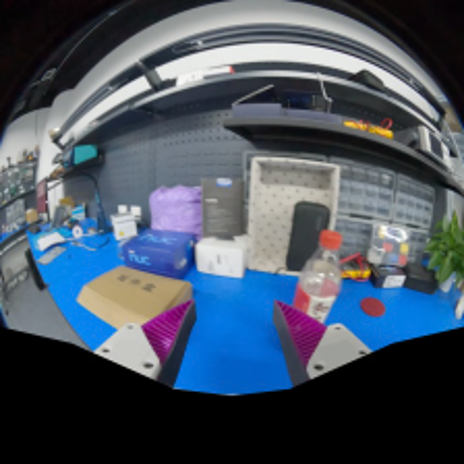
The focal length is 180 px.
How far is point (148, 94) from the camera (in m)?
0.696
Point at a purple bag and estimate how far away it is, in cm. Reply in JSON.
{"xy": [177, 208], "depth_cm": 61.4}
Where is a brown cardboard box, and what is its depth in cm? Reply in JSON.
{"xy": [129, 295], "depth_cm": 32.2}
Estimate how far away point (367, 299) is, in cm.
37.8
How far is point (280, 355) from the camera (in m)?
0.265
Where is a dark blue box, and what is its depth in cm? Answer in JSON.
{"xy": [158, 251], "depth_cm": 46.0}
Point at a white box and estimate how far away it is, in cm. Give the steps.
Location: (220, 255)
Edge pixels: (195, 257), (245, 257)
Apparent span = 245 - 195 = 50 px
Actual span ≈ 15.5 cm
Depth = focal length · actual span / apparent span = 180 · 15.5 / 50 = 55.8 cm
